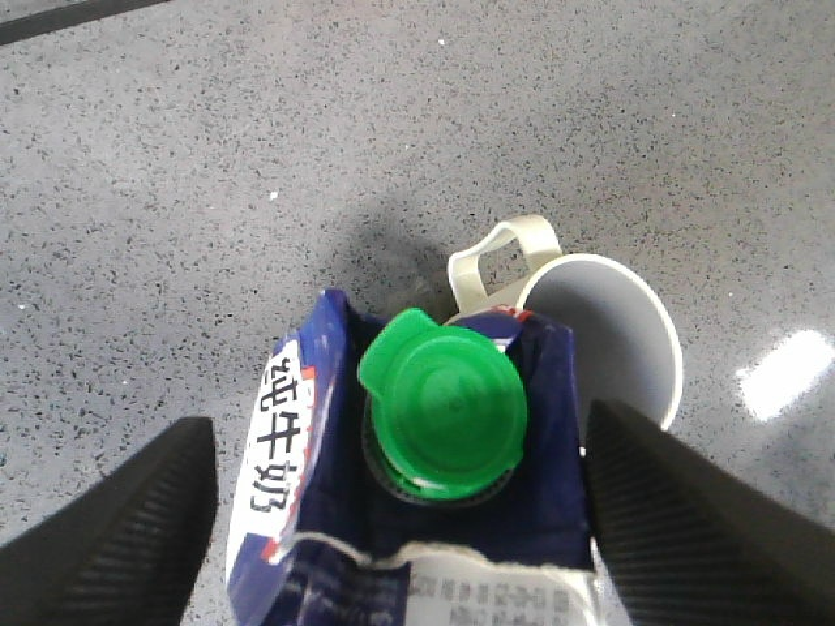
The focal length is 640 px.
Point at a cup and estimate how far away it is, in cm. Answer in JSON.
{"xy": [613, 339], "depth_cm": 29.3}
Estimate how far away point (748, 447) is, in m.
0.388
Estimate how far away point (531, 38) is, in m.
0.412
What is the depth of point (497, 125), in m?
0.388
